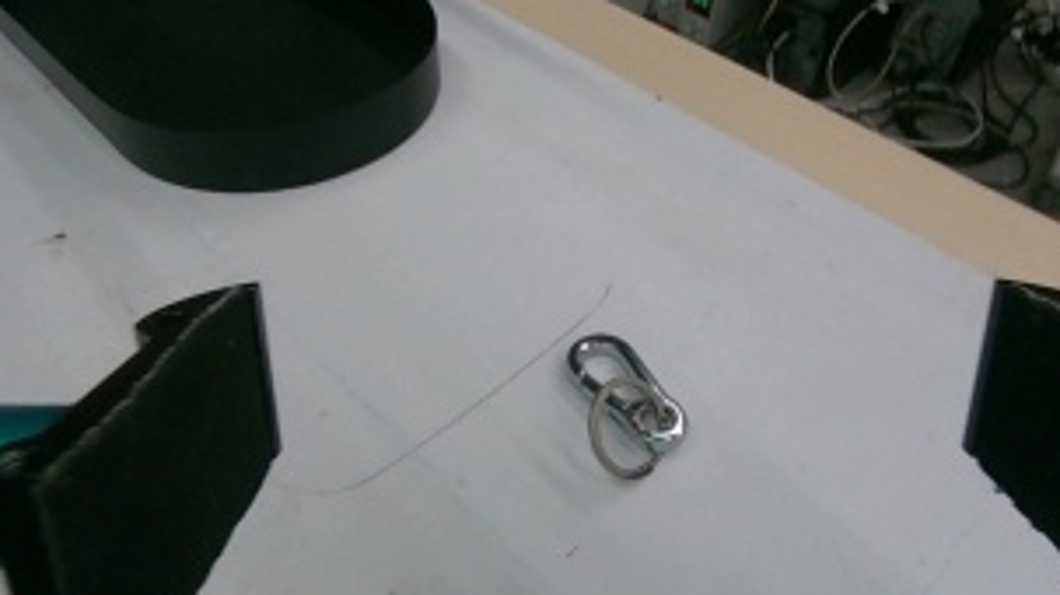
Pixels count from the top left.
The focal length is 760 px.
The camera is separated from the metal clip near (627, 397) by 24.3 cm.
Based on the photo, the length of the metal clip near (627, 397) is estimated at 4.6 cm.
